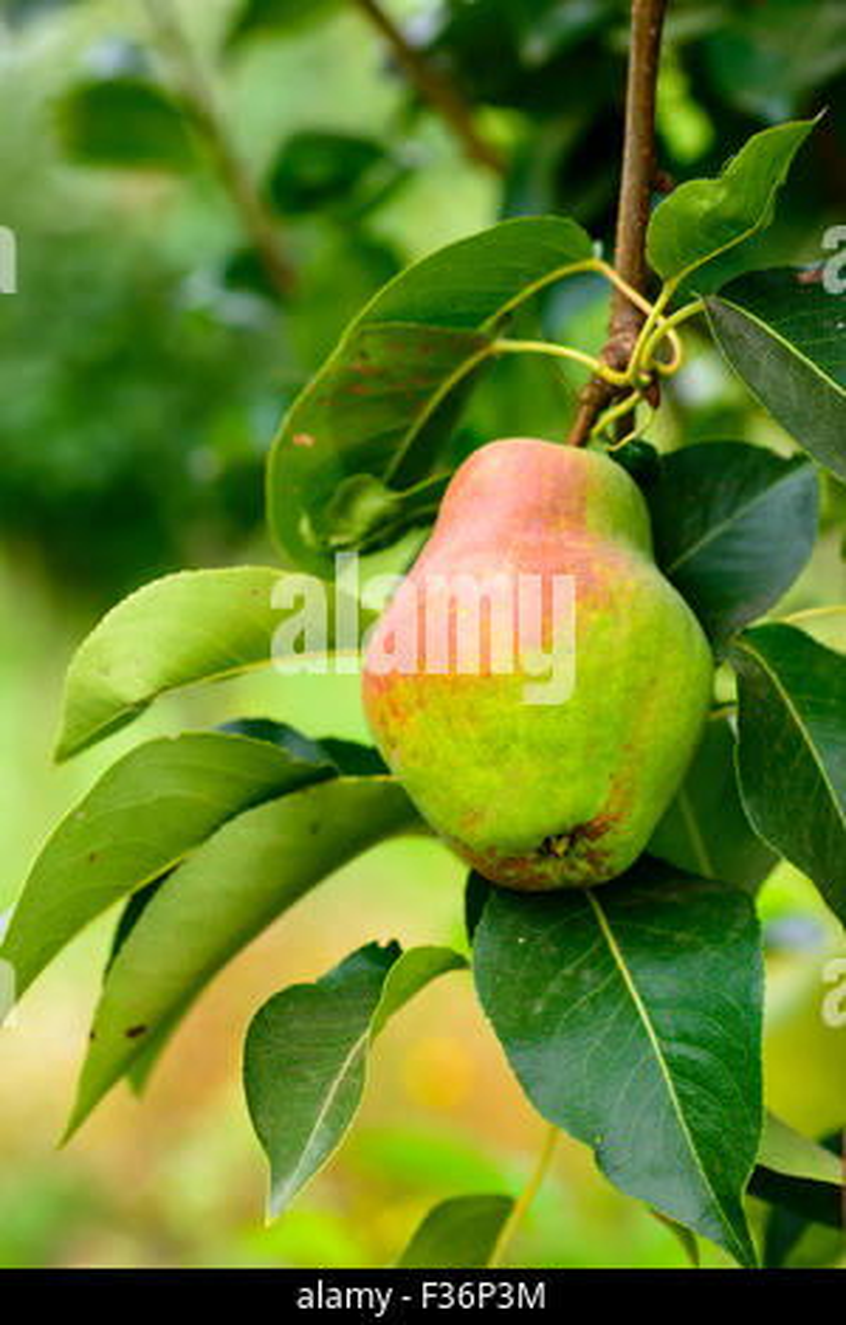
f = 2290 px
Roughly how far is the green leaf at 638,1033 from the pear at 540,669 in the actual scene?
The green leaf at 638,1033 and the pear at 540,669 sit about 75 millimetres from each other.
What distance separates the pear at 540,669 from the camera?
From the viewpoint of this photo, the pear at 540,669 is 445 millimetres away.
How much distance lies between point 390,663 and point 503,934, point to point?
distance from point 390,663 to point 503,934 is roughly 61 millimetres
